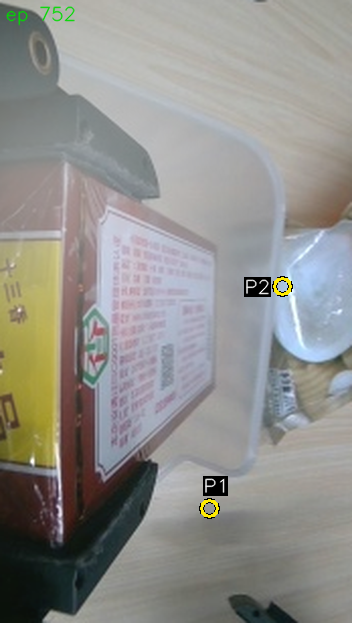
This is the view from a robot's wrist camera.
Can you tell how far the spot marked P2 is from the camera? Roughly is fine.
25 cm.
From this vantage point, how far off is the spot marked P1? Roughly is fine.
Estimated at 28 cm.
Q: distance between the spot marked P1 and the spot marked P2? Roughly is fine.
Close to 14 cm.
